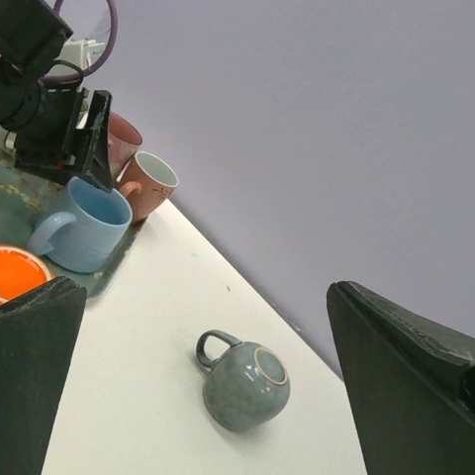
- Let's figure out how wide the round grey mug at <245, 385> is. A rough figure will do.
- The estimated width of the round grey mug at <245, 385> is 10 centimetres.
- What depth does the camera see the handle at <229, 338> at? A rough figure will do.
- The camera is separated from the handle at <229, 338> by 53 centimetres.
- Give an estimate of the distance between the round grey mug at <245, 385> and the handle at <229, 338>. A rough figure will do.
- Taking depth into account, the round grey mug at <245, 385> and the handle at <229, 338> are 7 centimetres apart.
